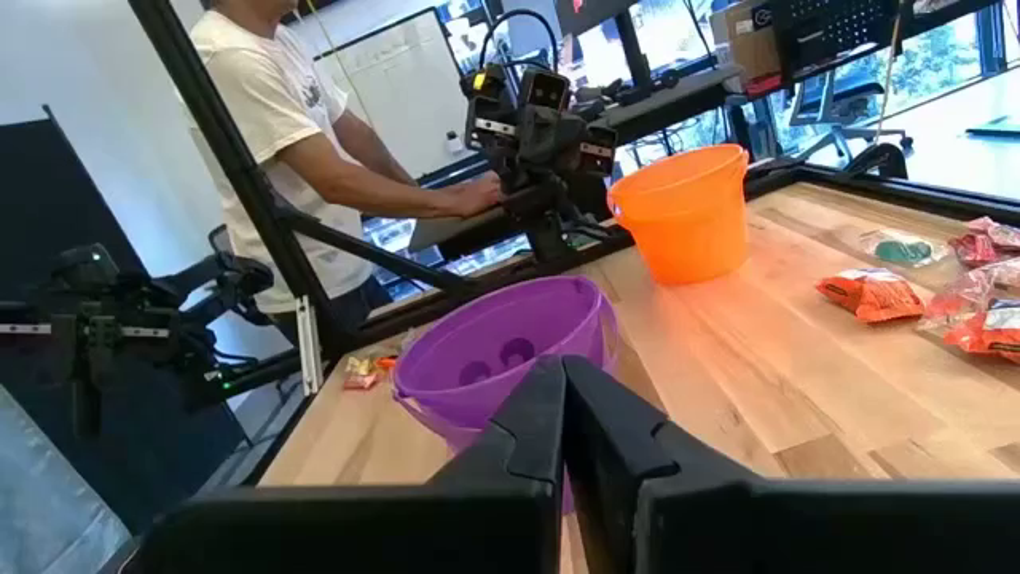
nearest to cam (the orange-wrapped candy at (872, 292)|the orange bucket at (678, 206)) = orange-wrapped candy
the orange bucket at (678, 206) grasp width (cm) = 12
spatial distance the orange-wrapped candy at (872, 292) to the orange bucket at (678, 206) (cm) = 19
